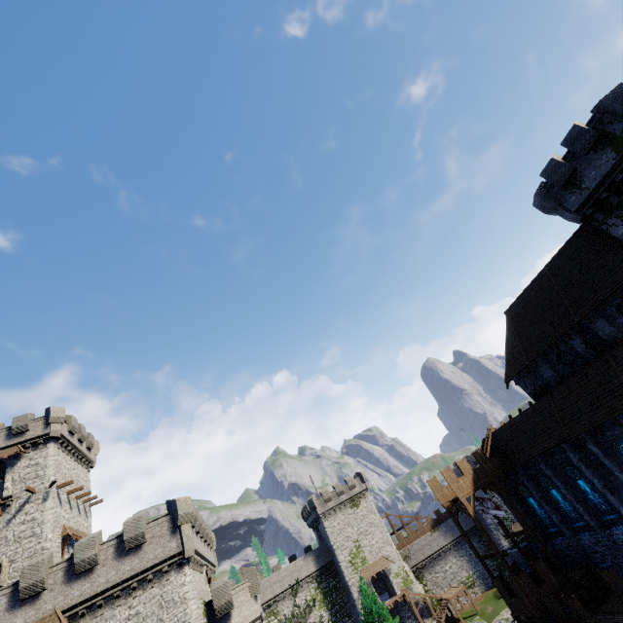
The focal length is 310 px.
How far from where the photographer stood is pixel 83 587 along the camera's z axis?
20.8m

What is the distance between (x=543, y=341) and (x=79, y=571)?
39.1 m

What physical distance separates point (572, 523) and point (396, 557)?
35.0 m

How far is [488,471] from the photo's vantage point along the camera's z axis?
28.1m

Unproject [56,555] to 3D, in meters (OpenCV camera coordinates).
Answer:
(-22.10, 21.17, 27.05)

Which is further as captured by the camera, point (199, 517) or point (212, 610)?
point (199, 517)

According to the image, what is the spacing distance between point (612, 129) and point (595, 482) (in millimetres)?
24082

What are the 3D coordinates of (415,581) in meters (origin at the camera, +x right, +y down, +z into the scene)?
(16.41, 42.76, 49.31)

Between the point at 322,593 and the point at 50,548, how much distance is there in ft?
134

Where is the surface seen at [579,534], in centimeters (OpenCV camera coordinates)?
(2159, 1799, 2508)

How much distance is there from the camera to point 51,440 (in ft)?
104

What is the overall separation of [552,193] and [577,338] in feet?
37.2

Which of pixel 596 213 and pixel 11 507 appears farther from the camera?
pixel 11 507

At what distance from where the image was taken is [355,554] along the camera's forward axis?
5041 cm

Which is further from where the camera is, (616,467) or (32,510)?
(32,510)

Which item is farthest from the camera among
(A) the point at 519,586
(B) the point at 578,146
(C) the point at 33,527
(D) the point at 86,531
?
(D) the point at 86,531

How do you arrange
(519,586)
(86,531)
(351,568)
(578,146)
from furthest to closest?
(351,568) > (86,531) > (519,586) > (578,146)

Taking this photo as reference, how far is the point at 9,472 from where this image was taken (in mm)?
29156

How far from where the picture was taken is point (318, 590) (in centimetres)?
4912

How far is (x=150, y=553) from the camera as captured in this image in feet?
73.5

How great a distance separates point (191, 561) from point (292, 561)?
39309 mm

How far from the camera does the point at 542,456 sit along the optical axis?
2633 cm

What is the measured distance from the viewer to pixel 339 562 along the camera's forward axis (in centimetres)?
4950
